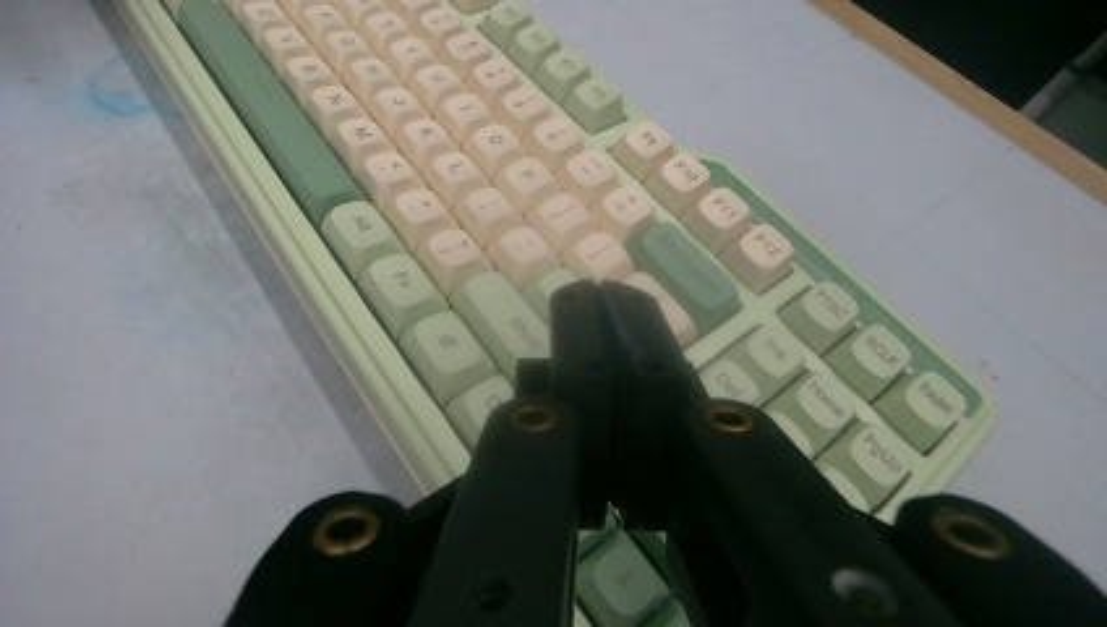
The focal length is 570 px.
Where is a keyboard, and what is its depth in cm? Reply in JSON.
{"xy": [455, 176], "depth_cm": 18.3}
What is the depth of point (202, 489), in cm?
14.4
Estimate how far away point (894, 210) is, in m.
0.274
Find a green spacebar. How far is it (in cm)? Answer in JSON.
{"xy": [311, 173], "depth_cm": 17.4}
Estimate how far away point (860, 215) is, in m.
0.266
